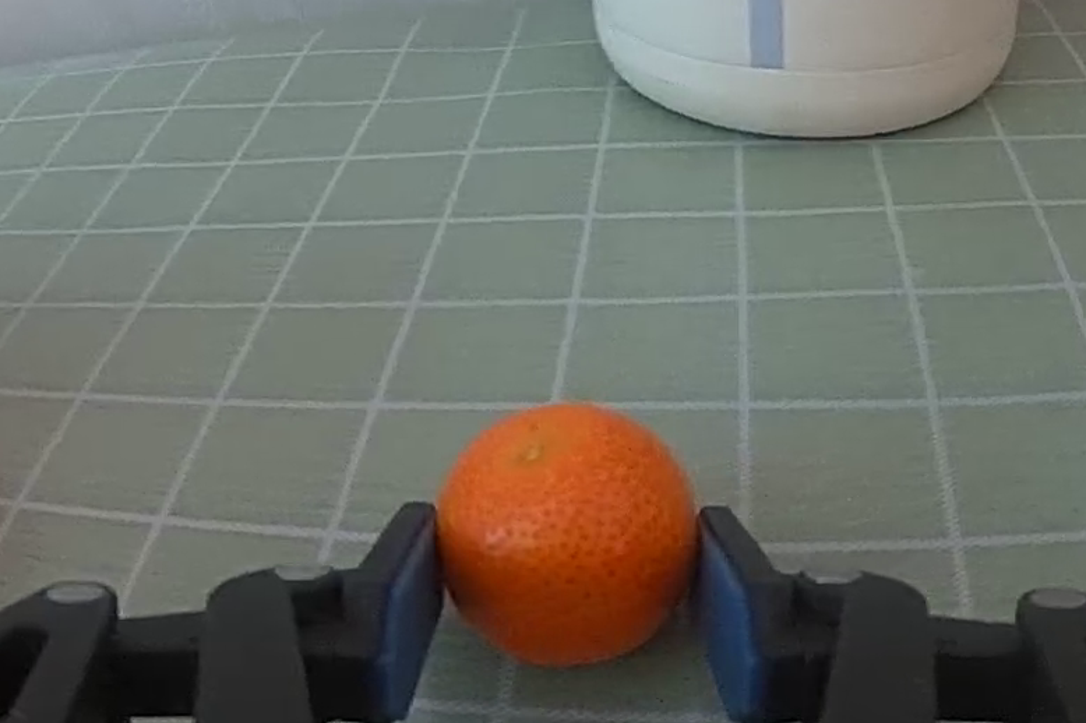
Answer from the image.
**Question:** How broad is the orange at pixel <564, 517>? No need to be exact.
**Answer:** The real-world width of the orange at pixel <564, 517> is close to 3 centimetres.

**Question:** What distance separates the orange at pixel <564, 517> from the camera? No need to be exact.
**Answer:** The orange at pixel <564, 517> appears at a camera distance of 12 centimetres.

